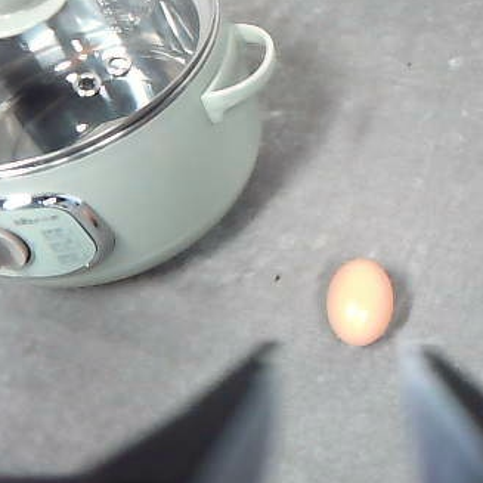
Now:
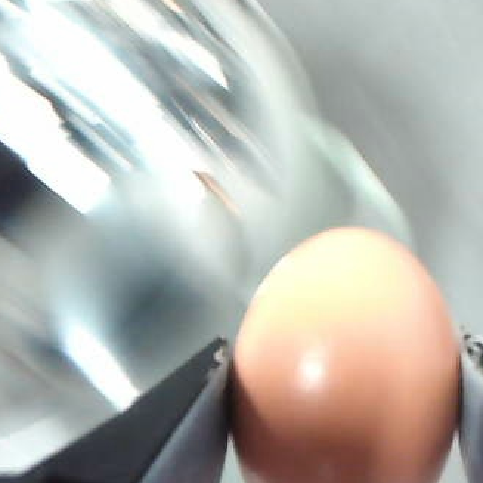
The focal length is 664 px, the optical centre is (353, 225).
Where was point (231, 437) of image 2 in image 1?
on the gripper
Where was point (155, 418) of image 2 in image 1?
on the gripper
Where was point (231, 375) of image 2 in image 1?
on the gripper
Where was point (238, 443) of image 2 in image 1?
on the gripper
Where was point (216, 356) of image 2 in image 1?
on the gripper
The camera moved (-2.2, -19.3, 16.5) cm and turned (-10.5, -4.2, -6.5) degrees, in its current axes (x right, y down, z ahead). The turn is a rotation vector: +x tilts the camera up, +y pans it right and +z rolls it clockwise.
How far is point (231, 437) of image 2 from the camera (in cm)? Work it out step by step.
Match in image 1: it moves with the camera, so can't triangulate
Estimated depth ≈ 12.0 cm
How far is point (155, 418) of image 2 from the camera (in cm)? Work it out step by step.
Match in image 1: it moves with the camera, so can't triangulate
Estimated depth ≈ 9.3 cm
